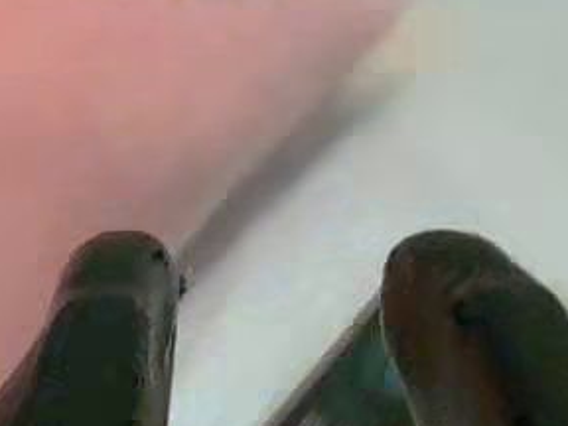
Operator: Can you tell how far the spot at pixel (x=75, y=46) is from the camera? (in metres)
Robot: Roughly 0.312 m
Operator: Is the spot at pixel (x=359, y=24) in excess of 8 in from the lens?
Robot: Yes
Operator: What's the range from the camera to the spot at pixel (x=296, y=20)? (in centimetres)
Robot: Roughly 38.0 cm
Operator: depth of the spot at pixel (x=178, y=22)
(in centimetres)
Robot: Roughly 34.2 cm
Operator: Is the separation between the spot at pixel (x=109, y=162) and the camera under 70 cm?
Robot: Yes
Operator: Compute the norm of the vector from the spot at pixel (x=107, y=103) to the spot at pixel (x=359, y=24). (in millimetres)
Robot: Roughly 160 mm
